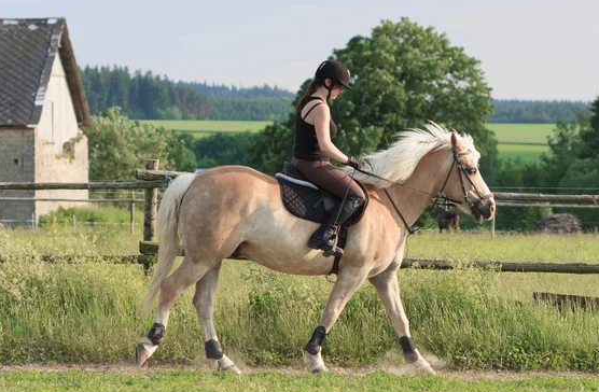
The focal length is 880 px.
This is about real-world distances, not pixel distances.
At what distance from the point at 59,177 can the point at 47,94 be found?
3300mm

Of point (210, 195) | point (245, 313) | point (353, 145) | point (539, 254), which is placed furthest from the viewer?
point (353, 145)

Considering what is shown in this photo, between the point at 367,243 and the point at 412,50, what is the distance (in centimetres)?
3677

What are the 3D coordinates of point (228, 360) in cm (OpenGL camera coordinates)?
(-60, -140, -753)

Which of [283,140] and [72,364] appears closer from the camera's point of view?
[72,364]

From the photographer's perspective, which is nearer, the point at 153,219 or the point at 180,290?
the point at 180,290

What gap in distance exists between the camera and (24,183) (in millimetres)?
9688

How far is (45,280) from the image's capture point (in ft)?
29.2

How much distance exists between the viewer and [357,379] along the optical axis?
6.91m

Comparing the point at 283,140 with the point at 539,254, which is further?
the point at 283,140

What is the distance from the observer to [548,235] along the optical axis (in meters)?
22.9

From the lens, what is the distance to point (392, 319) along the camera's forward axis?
25.6 ft

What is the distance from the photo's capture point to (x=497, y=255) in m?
15.4

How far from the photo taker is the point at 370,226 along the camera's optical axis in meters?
7.44

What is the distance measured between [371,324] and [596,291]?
3270mm

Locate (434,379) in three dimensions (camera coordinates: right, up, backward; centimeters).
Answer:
(107, -146, -699)

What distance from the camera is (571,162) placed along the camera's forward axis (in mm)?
63517

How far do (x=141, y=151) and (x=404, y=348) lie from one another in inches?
2209

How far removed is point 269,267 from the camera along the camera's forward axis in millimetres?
7560

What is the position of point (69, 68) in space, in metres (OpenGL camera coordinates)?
(-9.73, 5.40, -37.46)

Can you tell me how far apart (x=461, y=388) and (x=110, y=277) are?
3.86 metres

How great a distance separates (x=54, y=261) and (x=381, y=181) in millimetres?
3606

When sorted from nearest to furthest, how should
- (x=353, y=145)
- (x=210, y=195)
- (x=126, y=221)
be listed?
1. (x=210, y=195)
2. (x=126, y=221)
3. (x=353, y=145)
